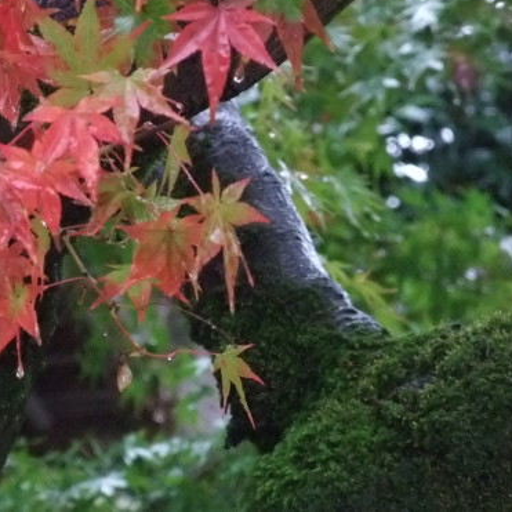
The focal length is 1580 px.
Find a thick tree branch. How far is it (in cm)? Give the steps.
Location: (278, 206)
Opposite edges: (206, 112), (344, 330)
Size in pixels = √((344 − 206)² + (330 − 112)²) = 258 px
Actual size ≈ 14.7 cm
Distance from the camera = focal length × actual size / size in pixels = 1580 × 14.7 / 258 = 90.0 cm
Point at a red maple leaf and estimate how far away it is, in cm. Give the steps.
Location: (224, 228)
Opposite edges: (215, 173), (232, 312)
Size in pixels = √((232 − 215)² + (312 − 173)²) = 140 px
Actual size ≈ 6.0 cm
Distance from the camera = focal length × actual size / size in pixels = 1580 × 6.0 / 140 = 67.7 cm
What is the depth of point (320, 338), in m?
0.83
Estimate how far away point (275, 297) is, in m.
0.87
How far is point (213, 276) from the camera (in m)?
0.90
